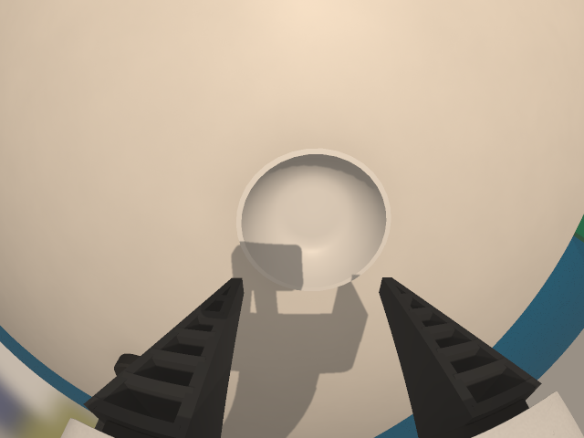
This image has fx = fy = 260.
What depth would a depth sensor at the camera report for the surface at (x=25, y=265)?
Options: 9 cm | 20 cm | 4 cm
-> 20 cm
Estimate how far from the lens the surface at (x=46, y=236) is.
Options: 31 cm | 18 cm | 52 cm
-> 18 cm
Going by depth from the camera, is the surface at (x=234, y=114) the nearer one relative to the surface at (x=478, y=222)?
Options: No | Yes
-> Yes
